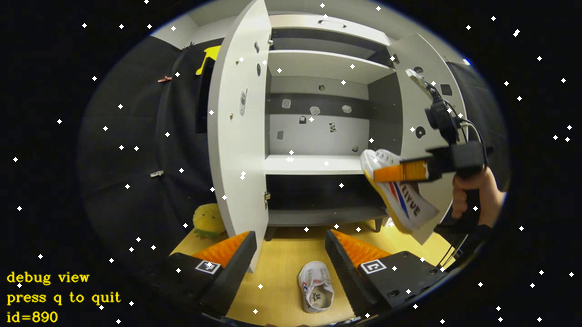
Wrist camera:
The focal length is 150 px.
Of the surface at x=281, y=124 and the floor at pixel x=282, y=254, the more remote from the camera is the surface at x=281, y=124.
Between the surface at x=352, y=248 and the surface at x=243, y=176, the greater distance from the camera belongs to the surface at x=243, y=176.
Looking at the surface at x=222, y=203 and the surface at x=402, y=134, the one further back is the surface at x=402, y=134.
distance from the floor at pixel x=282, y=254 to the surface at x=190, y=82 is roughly 1.16 m
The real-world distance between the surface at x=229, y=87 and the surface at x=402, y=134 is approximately 0.52 m.
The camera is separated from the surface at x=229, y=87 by 0.16 m.
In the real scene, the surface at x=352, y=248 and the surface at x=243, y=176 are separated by 0.20 m, point to point.
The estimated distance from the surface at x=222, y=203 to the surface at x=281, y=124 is 0.54 m.
